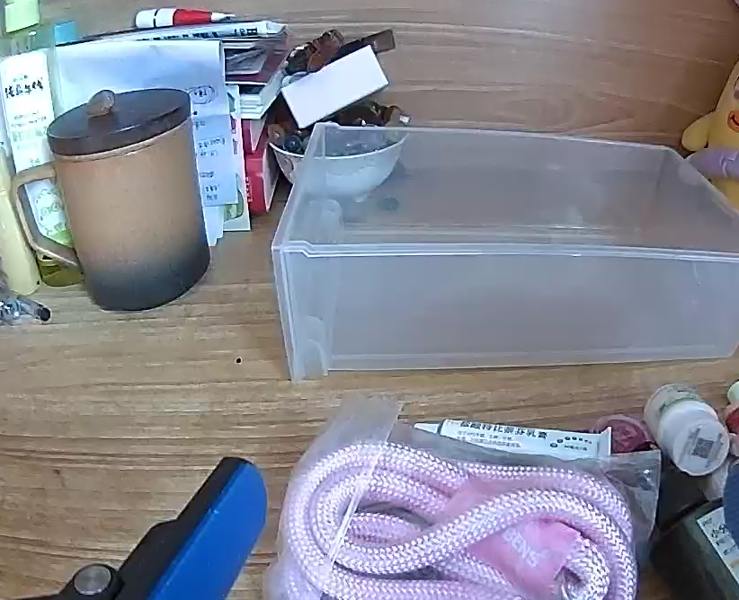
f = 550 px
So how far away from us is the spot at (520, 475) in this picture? 163 millimetres
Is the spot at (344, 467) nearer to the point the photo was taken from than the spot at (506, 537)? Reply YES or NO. NO
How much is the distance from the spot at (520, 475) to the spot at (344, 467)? 57 millimetres
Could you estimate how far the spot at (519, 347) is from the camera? 266 millimetres
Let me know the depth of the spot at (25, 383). 272 millimetres
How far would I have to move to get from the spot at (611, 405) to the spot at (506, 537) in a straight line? 130 millimetres
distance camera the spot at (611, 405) 252 millimetres
